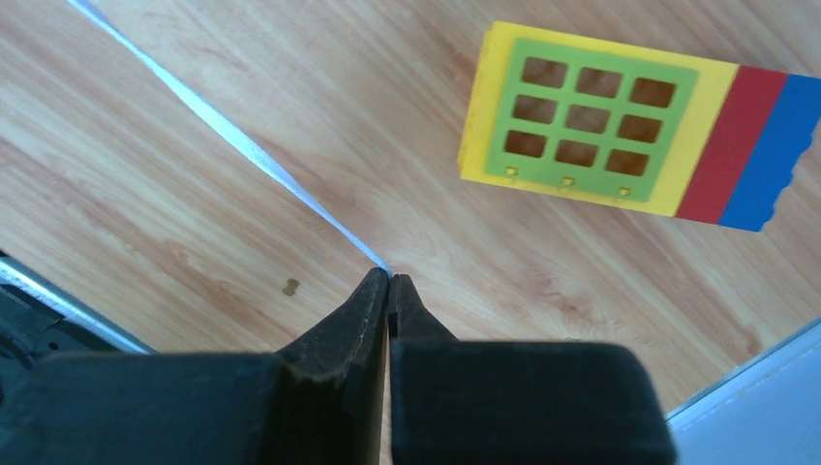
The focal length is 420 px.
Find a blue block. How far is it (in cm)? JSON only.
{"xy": [785, 140], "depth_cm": 16.8}
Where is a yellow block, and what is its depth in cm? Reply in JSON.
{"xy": [716, 72], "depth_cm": 16.0}
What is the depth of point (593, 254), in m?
0.226
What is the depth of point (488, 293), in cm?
23.9
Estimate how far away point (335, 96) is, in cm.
20.5
